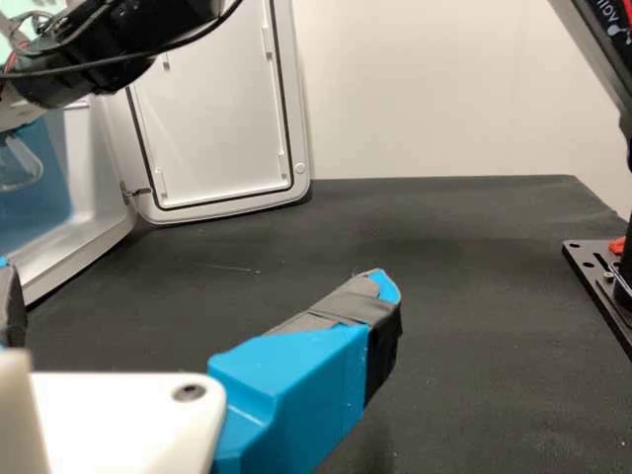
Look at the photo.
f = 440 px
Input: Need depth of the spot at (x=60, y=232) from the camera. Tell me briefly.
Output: 61.1 centimetres, roughly.
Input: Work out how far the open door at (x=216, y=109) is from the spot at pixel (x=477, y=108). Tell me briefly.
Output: Close to 42.1 centimetres.
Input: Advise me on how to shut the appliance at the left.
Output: Swing its door gently by the free edge, keeping cables and the gripper clear of the gap.
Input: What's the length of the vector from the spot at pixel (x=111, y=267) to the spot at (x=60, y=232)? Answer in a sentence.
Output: My estimate is 11.5 centimetres.
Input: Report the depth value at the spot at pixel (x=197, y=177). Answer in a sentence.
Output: It's roughly 67.3 centimetres from the lens.
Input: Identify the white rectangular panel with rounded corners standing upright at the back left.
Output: It is the open door of a white cabinet-like appliance.
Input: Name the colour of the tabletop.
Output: The tabletop is black.
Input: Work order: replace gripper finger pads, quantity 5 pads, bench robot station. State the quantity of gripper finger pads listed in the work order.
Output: 5 pads
